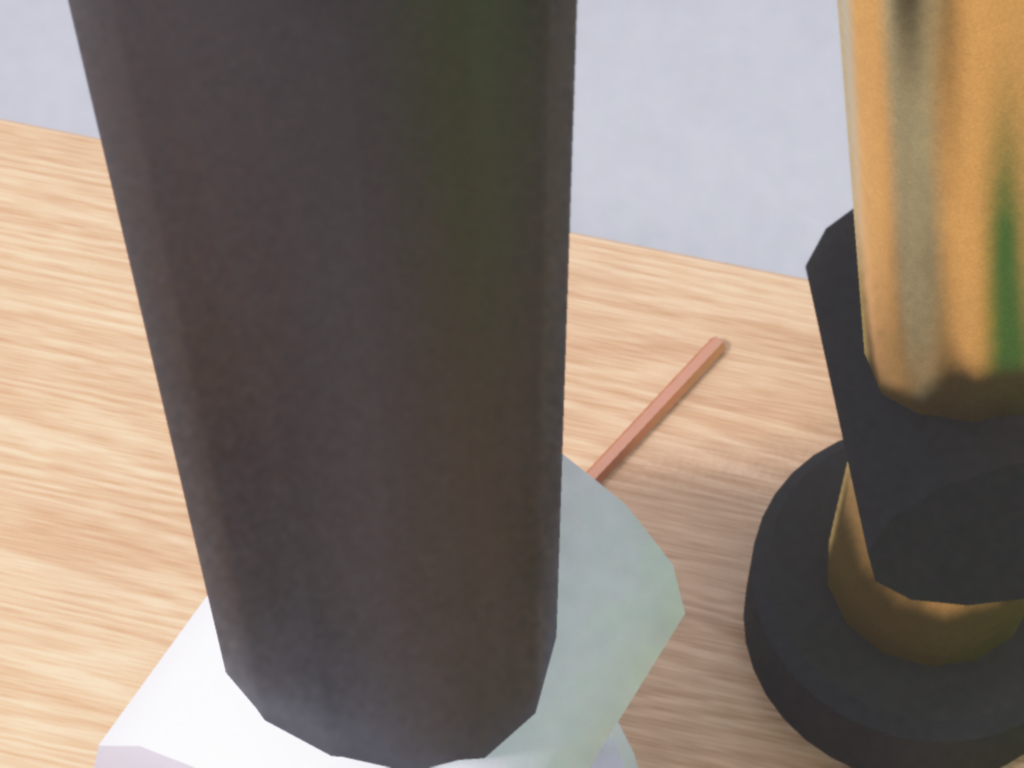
So how far away from us is the surface at (x=840, y=213) in this picture? Roughly is fine.
188 centimetres
Find the depth of the surface at (x=854, y=730). Roughly is fine.
64 centimetres
Now determine: the surface at (x=803, y=489) or the surface at (x=874, y=531), which is farther from the camera?
The surface at (x=803, y=489)
From where this photo was taken, how far away is the surface at (x=841, y=478)? Roughly is fine.
67 centimetres
Depth reading at the surface at (x=623, y=725)? Roughly is fine.
67 centimetres
